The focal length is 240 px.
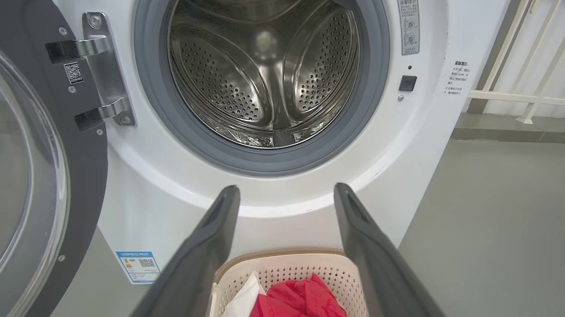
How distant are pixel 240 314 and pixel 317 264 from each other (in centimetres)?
18.4

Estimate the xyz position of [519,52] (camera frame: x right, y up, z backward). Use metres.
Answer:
(1.200, 0.543, -1.117)

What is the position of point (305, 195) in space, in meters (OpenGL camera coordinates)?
(0.045, -0.072, -0.465)

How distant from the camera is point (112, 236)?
1.478 ft

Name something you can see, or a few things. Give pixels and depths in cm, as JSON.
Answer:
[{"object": "metal hinge", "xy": [96, 70], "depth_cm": 31.1}, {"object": "basket", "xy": [294, 266], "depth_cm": 51.3}]

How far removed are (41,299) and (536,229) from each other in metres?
1.392

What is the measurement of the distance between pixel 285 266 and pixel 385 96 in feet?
1.283

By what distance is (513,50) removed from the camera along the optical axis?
111.7 cm

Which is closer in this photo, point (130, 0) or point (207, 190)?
point (130, 0)

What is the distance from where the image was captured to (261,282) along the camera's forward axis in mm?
518

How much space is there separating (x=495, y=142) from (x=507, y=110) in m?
0.194

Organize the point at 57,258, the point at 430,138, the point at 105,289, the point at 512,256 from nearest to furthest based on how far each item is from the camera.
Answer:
the point at 57,258, the point at 430,138, the point at 105,289, the point at 512,256

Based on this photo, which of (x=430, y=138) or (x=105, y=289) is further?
(x=105, y=289)

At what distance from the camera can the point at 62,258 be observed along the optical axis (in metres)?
0.279

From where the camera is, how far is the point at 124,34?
0.311 metres

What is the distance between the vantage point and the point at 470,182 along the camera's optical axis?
3.544 ft

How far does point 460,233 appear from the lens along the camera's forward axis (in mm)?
781

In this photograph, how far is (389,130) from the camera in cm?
39.0
